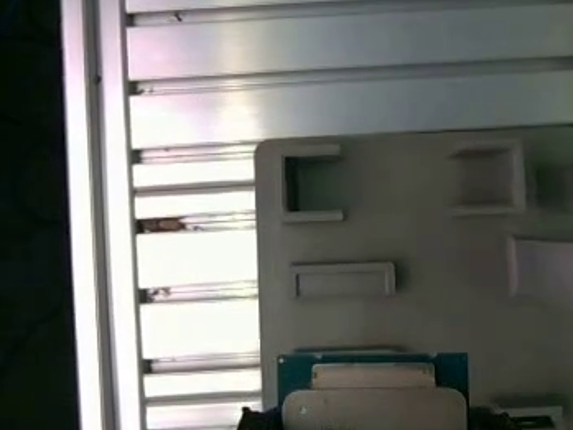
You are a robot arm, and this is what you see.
**Question:** Work out whether the point at x=25, y=188 or the point at x=549, y=109 is the more distant one.
**Answer:** point at x=25, y=188

**Question:** does the camera sit more than 60 cm from the grey fixture plate located at x=470, y=229
(Y/N)
**Answer:** N

**Question:** More than 59 cm between the camera and the point at x=83, y=264? (Y/N)
**Answer:** N

**Question:** Depth reading at the point at x=185, y=65 in centimetres?
**Answer:** 37.7

**Question:** What's the z-distance of the point at x=157, y=193 from the camera in centimetres?
**Answer:** 37.9

**Question:** What's the distance from my viewpoint to the point at x=376, y=282 in centimetres?
**Answer:** 35.2

**Question:** Is the point at x=162, y=53 more distant from the camera than 26 cm? (Y/N)
**Answer:** Y

